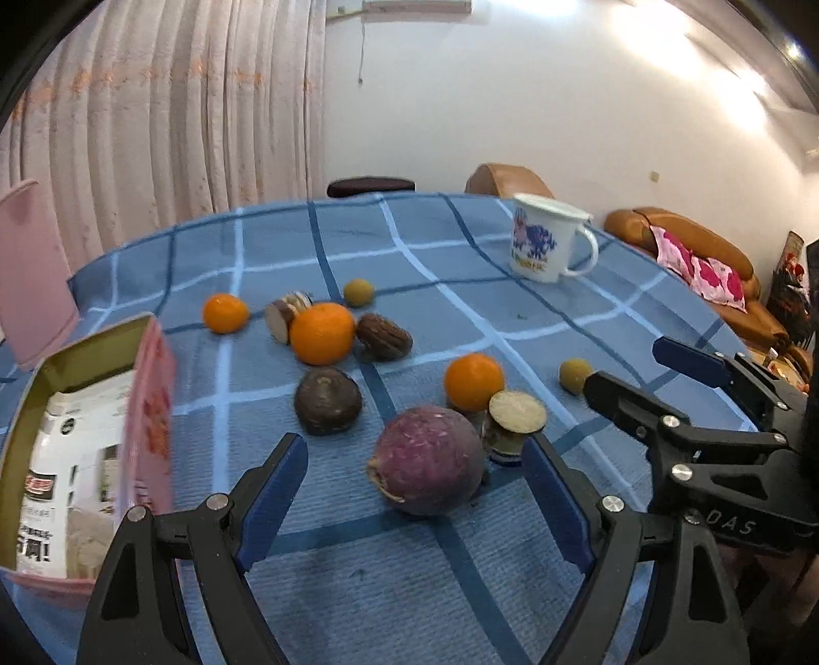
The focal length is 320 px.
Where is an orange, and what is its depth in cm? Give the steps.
Location: (474, 381)
Edges: (446, 393), (503, 372)
Apparent span = sqrt((503 - 446)**2 + (393 - 372)**2) = 61 px
True span ~ 3.6 cm
Distance = focal length * true span / apparent span = 320 * 3.6 / 61 = 18.9 cm
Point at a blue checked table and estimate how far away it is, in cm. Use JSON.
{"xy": [512, 604], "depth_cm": 10.1}
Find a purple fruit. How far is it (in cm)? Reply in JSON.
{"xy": [428, 460], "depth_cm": 11.5}
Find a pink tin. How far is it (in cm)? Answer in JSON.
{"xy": [149, 409], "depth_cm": 13.3}
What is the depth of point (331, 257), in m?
0.367
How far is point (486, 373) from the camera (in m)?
0.176
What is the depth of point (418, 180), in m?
2.283
